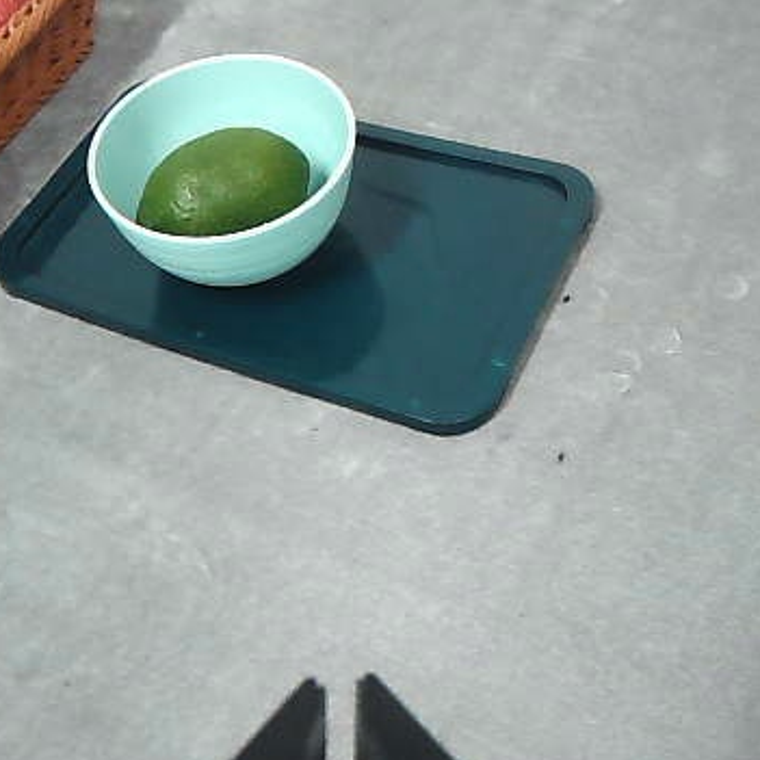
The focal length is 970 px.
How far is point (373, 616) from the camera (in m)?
0.370
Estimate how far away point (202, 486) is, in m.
0.410
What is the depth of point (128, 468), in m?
0.419
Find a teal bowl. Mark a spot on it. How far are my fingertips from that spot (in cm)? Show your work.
Where the fingertips would meet: pixel (343, 710), depth: about 12.3 cm
Teal bowl: pixel (276, 230), depth: about 40.5 cm
Ahead = object depth - fingertip depth = 40.5 - 12.3 = 28.2 cm
Right of the fingertips: about -2.6 cm
Down from the fingertips: about -13.1 cm
Total distance = sqrt(ahead^2 + right^2 + down^2) = sqrt(28.2^2 + (-2.6)^2 + (-13.1)^2) = 31.2 cm
